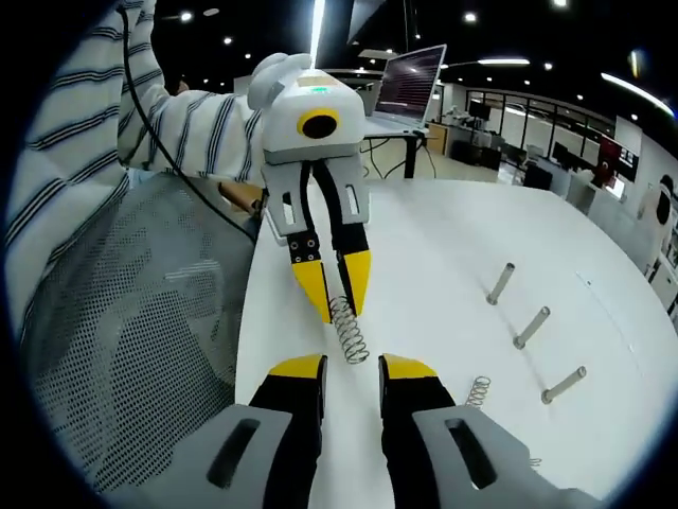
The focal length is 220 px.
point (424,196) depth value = 0.49 m
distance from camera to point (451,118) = 4.40 m
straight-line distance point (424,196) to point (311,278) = 0.42 m
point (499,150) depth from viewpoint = 3.90 m
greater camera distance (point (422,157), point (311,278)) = point (422,157)
